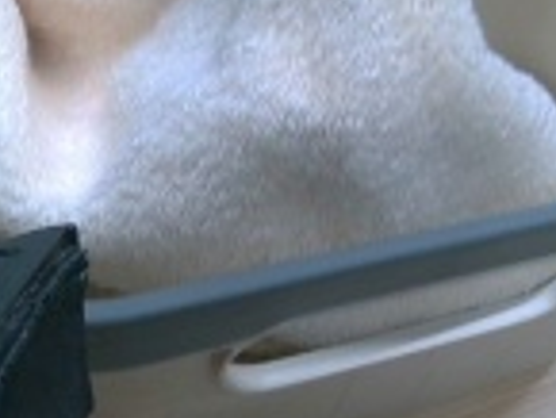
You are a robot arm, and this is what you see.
Input: Point to a crumpled white towel, then give the depth in centimeters.
Output: (251, 21), 15.1 cm
